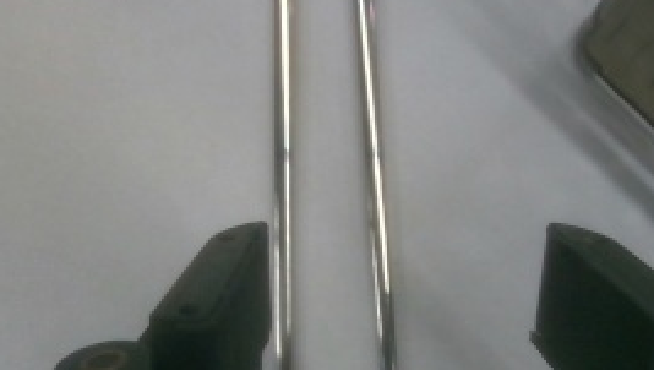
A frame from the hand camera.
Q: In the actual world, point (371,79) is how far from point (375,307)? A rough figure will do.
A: 7 centimetres
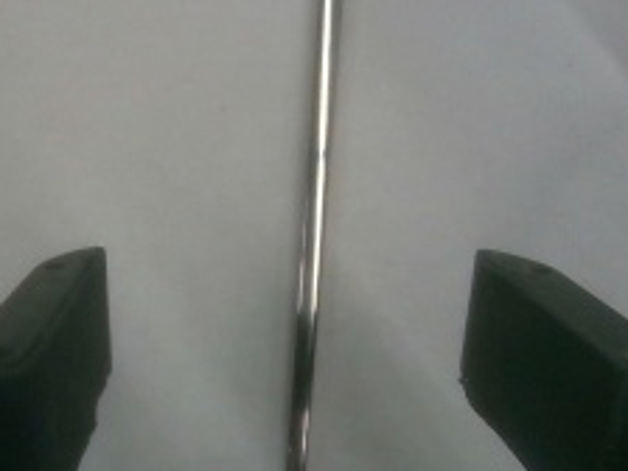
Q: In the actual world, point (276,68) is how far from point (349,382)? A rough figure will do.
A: 8 centimetres
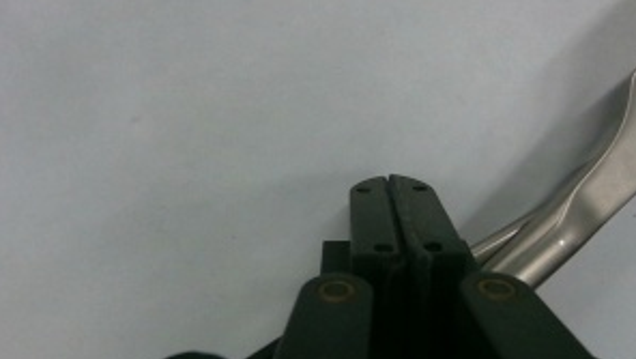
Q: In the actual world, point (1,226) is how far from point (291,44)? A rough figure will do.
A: 8 centimetres
